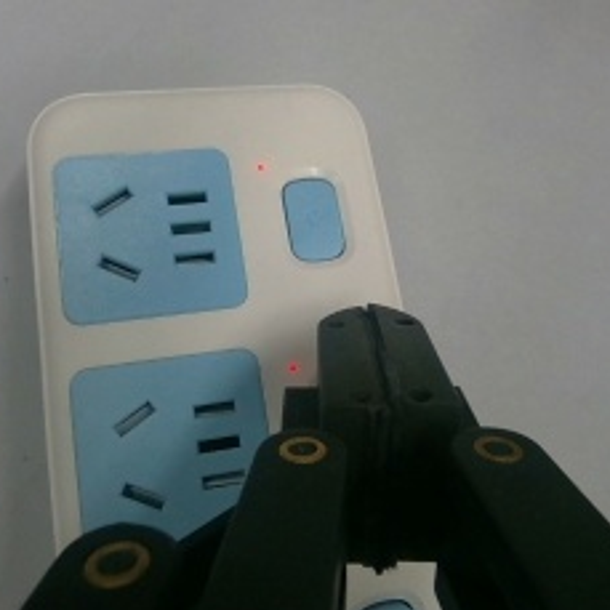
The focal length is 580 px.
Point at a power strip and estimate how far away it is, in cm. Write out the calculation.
Pixel: (211, 241)
Edges: (41, 323), (397, 297)
Apparent size = sqrt((397 - 41)^2 + (323 - 297)^2) = 357 px
True size: about 7.0 cm
Distance from the camera = focal length * true size / apparent size = 580 * 7.0 / 357 = 11.4 cm
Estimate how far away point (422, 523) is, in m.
0.076
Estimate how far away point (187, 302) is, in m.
0.112
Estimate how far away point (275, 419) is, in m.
0.110
